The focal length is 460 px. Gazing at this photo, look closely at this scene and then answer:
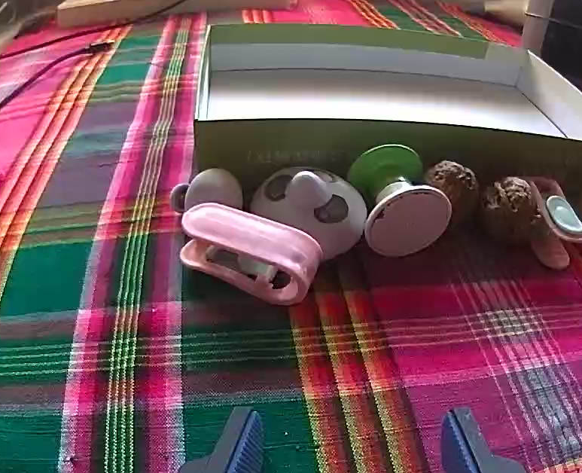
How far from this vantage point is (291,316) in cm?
15.5

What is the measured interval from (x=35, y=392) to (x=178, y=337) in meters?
0.052

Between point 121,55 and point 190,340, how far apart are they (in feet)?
0.948

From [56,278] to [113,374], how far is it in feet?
0.175

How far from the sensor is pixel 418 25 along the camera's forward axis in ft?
1.523

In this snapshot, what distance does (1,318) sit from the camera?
0.149 m

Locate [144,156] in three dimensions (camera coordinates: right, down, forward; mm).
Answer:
(-74, -42, 226)

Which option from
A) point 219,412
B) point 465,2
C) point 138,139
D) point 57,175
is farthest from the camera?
point 465,2

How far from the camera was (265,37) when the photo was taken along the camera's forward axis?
293 mm

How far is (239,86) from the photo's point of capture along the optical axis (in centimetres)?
28.7

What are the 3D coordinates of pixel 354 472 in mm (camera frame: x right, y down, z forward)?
(17, 64, 114)

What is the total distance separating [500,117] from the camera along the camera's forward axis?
0.284m

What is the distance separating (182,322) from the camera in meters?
0.151

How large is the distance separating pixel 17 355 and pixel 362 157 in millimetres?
147

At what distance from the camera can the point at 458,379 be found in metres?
0.137

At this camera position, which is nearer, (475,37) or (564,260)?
(564,260)

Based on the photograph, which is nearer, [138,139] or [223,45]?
[138,139]

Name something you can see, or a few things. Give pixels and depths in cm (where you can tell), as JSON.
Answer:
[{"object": "green-and-white spool", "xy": [400, 196], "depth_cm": 15.7}, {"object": "pink case", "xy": [248, 252], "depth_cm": 14.7}, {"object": "open green-and-white box", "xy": [411, 120]}, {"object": "white toy", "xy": [308, 203], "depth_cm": 16.8}]
